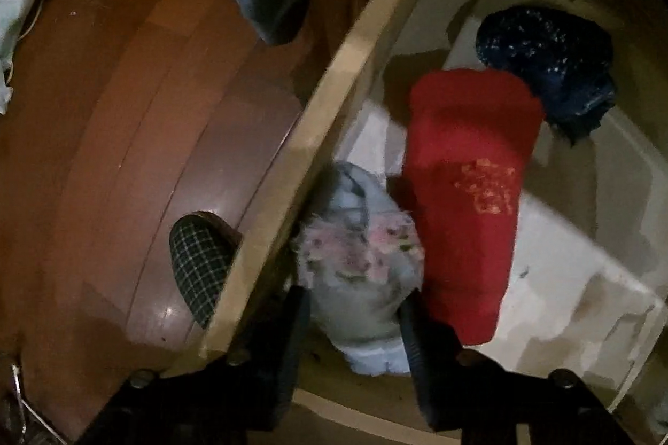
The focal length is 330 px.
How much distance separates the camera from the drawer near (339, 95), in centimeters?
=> 10.3 cm
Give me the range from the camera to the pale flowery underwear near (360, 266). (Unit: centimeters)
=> 10.8 cm
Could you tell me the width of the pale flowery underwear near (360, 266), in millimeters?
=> 48 mm
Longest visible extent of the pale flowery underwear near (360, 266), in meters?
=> 0.075 m
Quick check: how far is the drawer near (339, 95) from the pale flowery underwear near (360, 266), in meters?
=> 0.057 m
